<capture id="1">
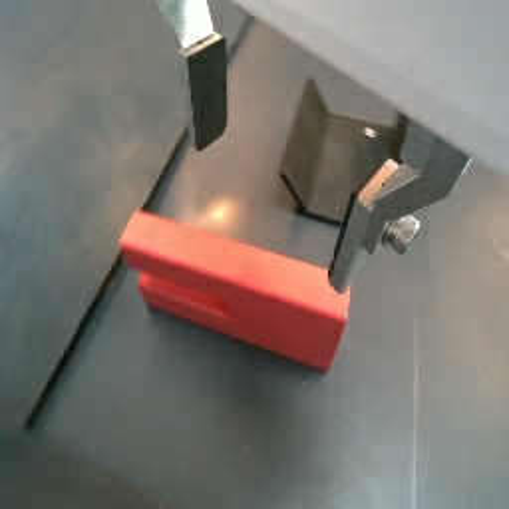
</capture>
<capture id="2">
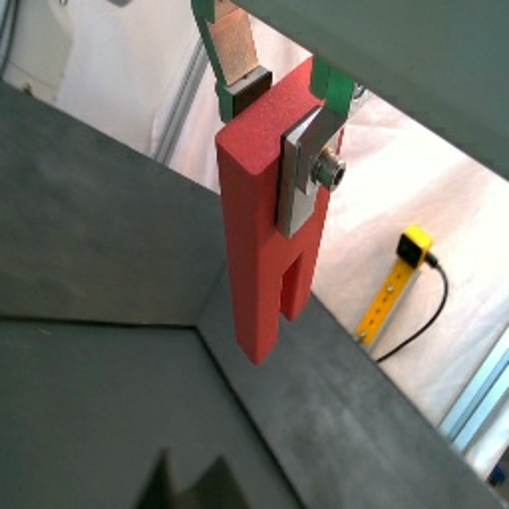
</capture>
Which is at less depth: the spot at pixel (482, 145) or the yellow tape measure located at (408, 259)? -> the spot at pixel (482, 145)
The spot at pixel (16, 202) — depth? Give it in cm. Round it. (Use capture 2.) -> about 36cm
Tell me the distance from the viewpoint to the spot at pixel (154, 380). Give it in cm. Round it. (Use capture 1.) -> about 23cm
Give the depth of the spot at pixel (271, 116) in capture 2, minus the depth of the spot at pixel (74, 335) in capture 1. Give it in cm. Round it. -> -12cm
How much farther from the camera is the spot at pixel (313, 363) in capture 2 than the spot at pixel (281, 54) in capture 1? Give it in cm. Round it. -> 8cm
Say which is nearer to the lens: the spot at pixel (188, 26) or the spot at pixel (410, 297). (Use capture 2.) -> the spot at pixel (410, 297)
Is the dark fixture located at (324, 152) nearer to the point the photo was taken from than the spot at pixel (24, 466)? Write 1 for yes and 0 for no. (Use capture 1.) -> 0
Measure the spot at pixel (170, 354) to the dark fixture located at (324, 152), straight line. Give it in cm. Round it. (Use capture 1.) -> about 22cm
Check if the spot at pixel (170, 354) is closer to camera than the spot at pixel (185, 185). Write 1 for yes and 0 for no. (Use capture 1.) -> 1
